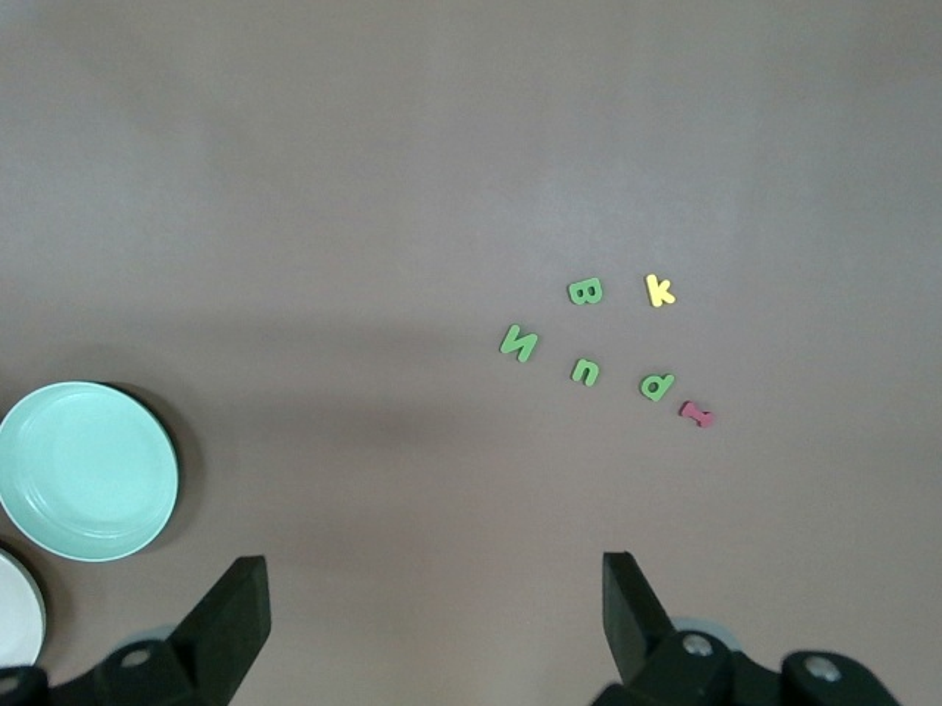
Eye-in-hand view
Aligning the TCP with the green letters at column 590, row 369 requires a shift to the right.
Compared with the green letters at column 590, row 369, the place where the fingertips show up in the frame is lower.
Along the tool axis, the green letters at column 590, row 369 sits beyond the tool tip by 425 mm.
